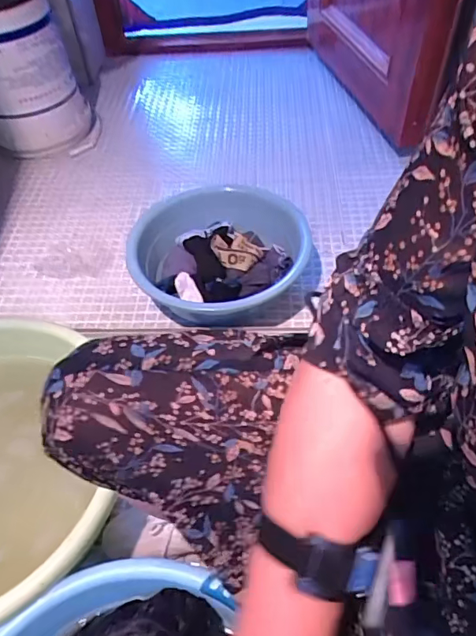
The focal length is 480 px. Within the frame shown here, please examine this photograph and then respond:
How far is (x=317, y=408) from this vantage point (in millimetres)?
316

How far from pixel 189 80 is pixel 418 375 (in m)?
1.54

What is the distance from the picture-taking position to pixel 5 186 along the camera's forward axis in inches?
49.53

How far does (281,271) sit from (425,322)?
2.251 ft

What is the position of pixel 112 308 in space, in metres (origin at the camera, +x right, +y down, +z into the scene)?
(-0.262, -0.021, 1.005)

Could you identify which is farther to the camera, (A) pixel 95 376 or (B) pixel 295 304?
(B) pixel 295 304

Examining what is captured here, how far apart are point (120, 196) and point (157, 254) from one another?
31.8 cm

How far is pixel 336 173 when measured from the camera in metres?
1.21

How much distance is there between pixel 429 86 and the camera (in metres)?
1.12

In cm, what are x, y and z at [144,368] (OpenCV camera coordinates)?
(-6.9, 3.7, 35.7)

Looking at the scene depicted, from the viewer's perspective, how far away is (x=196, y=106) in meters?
1.52

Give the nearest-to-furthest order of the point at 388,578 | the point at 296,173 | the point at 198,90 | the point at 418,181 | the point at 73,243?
the point at 418,181 < the point at 388,578 < the point at 73,243 < the point at 296,173 < the point at 198,90

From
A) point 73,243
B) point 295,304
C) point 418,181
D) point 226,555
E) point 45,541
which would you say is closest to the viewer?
point 418,181

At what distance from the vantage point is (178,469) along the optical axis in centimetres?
35.4

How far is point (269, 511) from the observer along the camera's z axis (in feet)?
1.04

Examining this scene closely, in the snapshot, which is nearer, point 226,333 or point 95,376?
point 95,376

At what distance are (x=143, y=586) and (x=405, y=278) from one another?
48.1cm

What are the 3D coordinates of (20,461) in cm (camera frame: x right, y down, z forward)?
(-30.8, 20.3, 68.2)

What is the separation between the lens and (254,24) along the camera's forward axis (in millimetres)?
1657

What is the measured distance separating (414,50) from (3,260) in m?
1.02

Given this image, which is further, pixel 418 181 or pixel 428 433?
pixel 428 433

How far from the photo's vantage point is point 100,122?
1453mm

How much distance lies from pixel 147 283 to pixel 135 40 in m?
1.21
